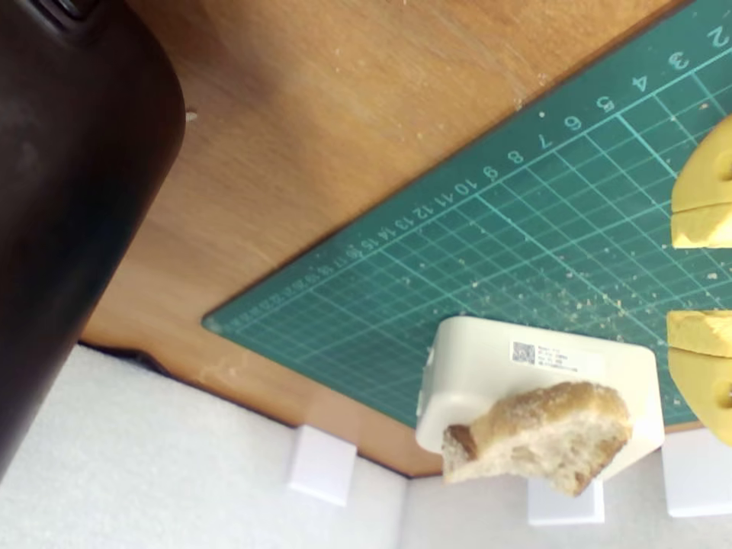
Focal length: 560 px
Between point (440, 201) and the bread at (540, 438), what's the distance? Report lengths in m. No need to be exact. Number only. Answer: 0.15
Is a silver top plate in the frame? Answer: no
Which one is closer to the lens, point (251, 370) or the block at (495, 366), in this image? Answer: block at (495, 366)
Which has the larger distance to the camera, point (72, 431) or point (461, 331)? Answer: point (72, 431)
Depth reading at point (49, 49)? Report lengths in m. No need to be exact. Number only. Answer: 0.18
